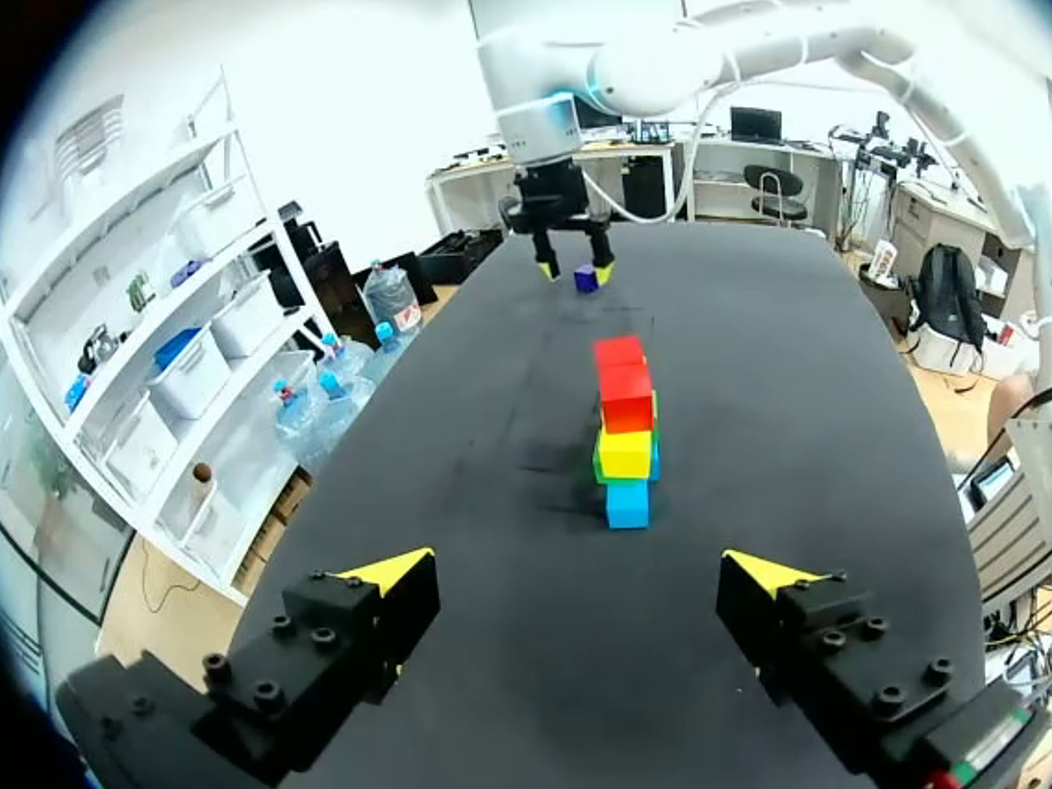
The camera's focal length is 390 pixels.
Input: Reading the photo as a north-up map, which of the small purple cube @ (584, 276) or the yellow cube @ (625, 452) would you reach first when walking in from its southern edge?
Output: The yellow cube.
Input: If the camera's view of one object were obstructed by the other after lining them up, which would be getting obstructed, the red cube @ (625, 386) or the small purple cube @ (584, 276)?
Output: The small purple cube.
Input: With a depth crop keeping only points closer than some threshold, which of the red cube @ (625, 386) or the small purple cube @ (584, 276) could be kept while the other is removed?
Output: The red cube.
